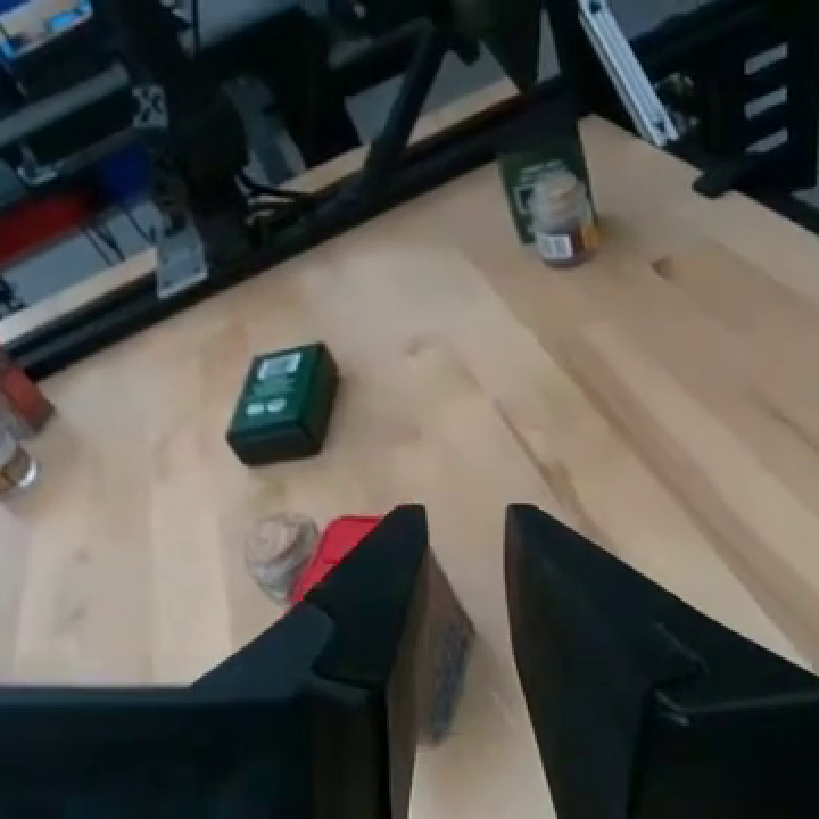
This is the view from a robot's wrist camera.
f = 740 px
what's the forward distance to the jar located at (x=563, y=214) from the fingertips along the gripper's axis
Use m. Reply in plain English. In the gripper's forward direction, the gap from the tips to the jar located at (x=563, y=214) measures 0.424 m.
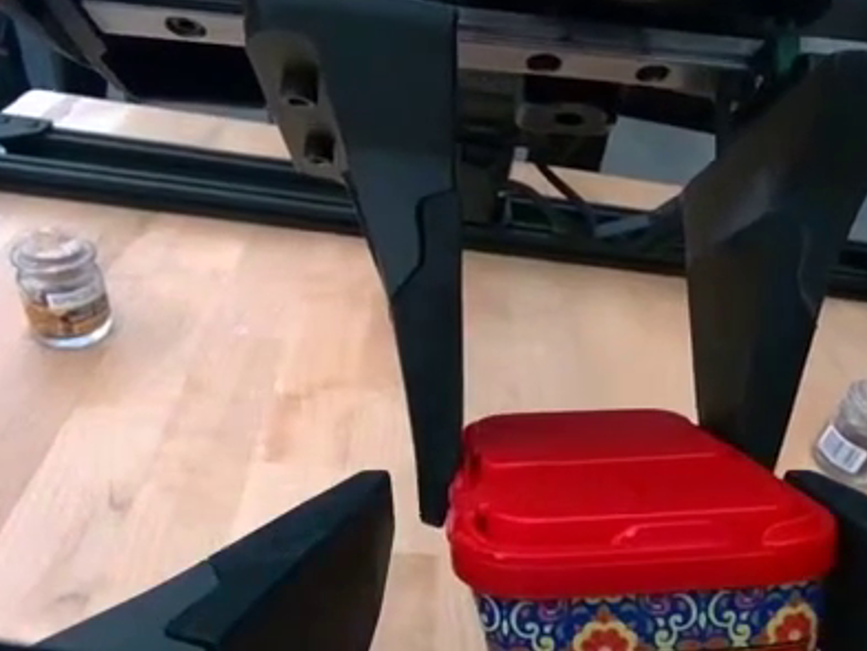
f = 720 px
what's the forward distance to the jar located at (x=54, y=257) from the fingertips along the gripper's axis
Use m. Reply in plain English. In the gripper's forward direction, the gap from the tips to the jar located at (x=54, y=257) measures 0.273 m.
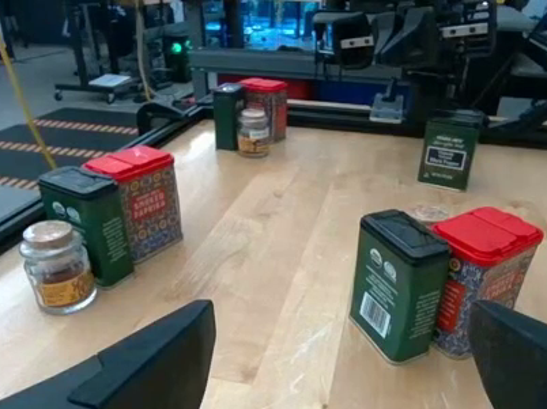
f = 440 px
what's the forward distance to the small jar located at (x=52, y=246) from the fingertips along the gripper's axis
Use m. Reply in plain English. In the gripper's forward direction, the gap from the tips to the small jar located at (x=52, y=246) measures 0.180 m.
